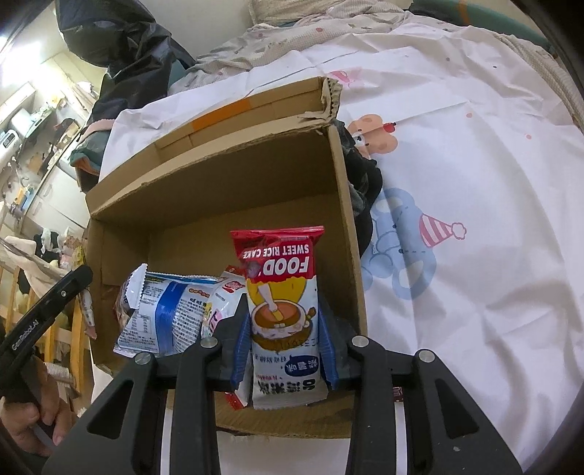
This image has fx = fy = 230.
- how far is pixel 100,323 from pixel 352,140 in real life
(Unit: centimeters) A rough figure will do.
- 38 cm
- how far is pixel 332,53 from the rice cake packet at 283,314 in real life
(Unit: centimeters) A rough figure will do.
- 69 cm
- how far is pixel 318,138 from pixel 149,292 in real life
(Unit: centimeters) A rough figure will do.
- 19 cm
- how far is pixel 269,216 from pixel 306,258 in real life
(Unit: centimeters) A rough figure will do.
- 14 cm
- From the camera, how far is the rice cake packet at 283,314 (centimeters)? A rough figure will do.
- 10 cm
- How much farther from the viewer is pixel 269,216 than pixel 306,258 (centimeters)? A rough figure will do.
- 13 cm
- In terms of distance from the camera, does pixel 332,53 exceed pixel 100,323? Return a boolean.
- true
